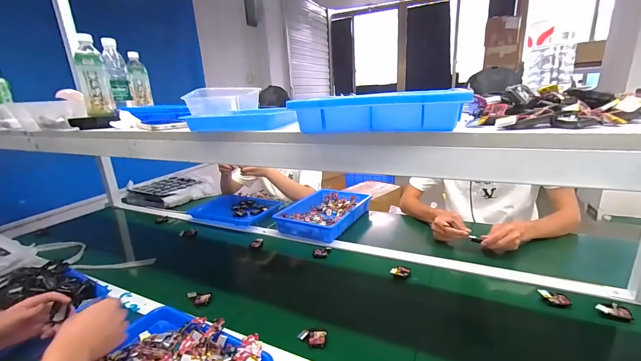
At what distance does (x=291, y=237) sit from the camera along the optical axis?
3.303 feet

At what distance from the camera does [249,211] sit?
1.162 meters

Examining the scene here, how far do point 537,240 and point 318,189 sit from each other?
798 millimetres

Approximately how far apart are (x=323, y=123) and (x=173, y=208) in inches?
44.75

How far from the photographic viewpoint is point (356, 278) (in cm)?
76.8

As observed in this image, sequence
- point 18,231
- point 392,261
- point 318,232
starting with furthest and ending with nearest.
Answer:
point 18,231, point 318,232, point 392,261

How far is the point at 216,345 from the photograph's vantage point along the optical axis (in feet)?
1.720

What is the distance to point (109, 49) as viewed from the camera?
757 mm

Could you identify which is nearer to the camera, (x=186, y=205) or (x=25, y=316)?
(x=25, y=316)

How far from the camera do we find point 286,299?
143.7cm

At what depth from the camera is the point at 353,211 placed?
1.034 m

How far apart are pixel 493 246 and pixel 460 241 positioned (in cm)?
13.0

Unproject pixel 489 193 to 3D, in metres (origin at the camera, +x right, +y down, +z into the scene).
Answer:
(0.581, 0.043, 1.013)

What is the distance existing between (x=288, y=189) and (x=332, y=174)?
1423mm

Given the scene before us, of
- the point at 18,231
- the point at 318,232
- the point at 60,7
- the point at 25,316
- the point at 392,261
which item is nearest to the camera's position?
the point at 25,316

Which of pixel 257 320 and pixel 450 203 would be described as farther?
pixel 450 203

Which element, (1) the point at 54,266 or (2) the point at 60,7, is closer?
(1) the point at 54,266

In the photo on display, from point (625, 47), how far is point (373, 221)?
2206mm

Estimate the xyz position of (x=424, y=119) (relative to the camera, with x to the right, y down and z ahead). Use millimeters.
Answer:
(120, -69, 338)

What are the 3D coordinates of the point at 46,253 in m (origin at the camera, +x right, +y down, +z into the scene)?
(-0.903, 0.240, 0.970)

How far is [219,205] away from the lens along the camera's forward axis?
4.121ft

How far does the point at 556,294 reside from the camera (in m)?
0.644

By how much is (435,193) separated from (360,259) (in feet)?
3.522
